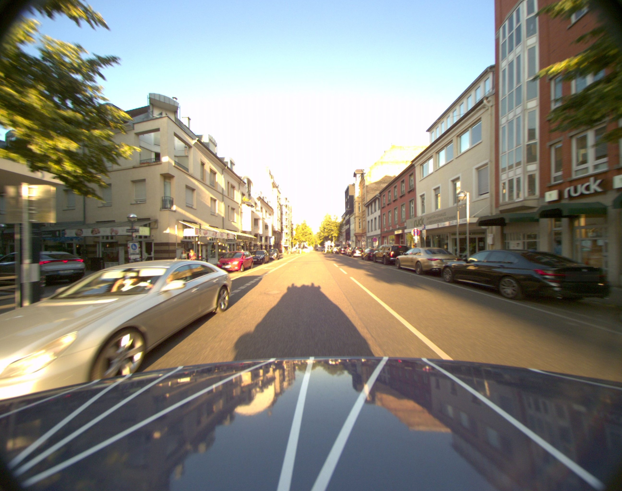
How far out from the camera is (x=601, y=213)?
746cm

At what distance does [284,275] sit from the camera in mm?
13138

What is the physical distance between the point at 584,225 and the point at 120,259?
26.4 metres

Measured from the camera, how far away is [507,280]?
644 centimetres

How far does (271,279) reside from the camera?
11560 mm

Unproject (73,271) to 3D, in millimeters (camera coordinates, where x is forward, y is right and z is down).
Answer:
(10322, -11268, 1117)

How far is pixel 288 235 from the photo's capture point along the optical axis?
77435mm

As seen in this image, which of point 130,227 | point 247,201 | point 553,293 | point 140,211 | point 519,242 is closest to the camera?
point 553,293

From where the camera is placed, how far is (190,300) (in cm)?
402

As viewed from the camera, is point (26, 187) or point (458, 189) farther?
point (458, 189)

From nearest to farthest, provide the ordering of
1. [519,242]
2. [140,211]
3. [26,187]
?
[26,187]
[519,242]
[140,211]

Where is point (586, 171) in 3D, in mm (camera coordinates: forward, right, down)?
(8259, 10366, -2886)

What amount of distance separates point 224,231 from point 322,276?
53.3ft

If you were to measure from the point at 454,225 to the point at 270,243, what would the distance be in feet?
124

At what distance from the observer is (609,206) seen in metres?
7.37

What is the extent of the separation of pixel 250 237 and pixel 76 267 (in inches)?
734

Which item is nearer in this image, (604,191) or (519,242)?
(604,191)

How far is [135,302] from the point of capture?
3386 millimetres

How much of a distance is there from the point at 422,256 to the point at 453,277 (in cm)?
285

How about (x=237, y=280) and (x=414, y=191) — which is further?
(x=414, y=191)

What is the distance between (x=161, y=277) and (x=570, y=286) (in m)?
8.96

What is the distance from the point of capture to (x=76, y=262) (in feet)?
34.0

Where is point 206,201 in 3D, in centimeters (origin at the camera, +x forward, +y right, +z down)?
(1970, -954, -414)
